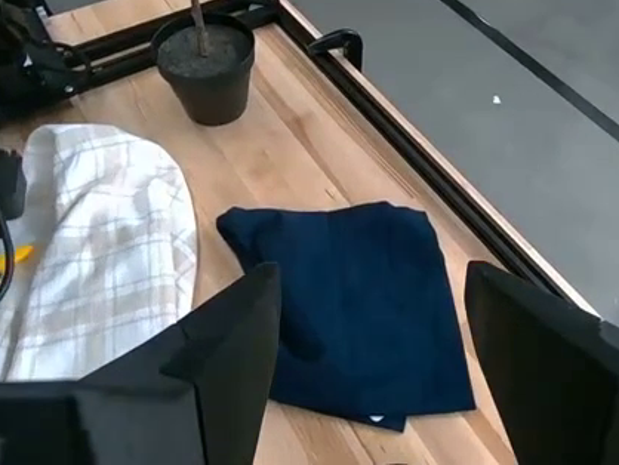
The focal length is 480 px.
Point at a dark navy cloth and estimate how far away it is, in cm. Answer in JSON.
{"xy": [372, 359], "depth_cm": 44.4}
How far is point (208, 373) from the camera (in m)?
0.062
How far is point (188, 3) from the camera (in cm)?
76.1
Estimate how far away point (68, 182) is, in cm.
50.9
